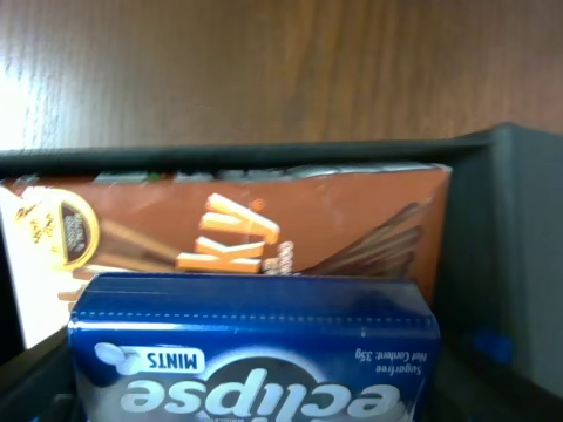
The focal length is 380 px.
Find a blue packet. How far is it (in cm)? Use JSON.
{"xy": [203, 347], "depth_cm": 7.5}
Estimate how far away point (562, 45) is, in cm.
22.7
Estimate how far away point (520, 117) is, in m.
0.221
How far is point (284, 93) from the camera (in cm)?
19.9
